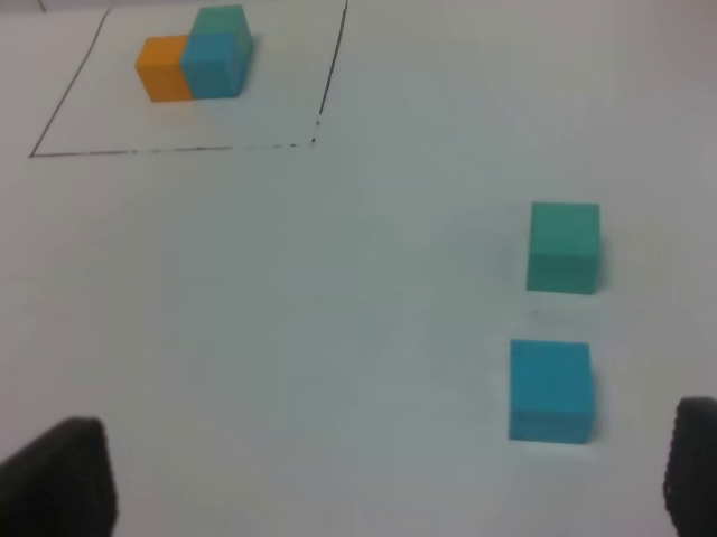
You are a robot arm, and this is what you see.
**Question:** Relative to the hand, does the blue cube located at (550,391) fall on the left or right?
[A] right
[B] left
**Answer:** A

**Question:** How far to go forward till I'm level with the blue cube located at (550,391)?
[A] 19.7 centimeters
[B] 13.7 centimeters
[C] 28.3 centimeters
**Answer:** A

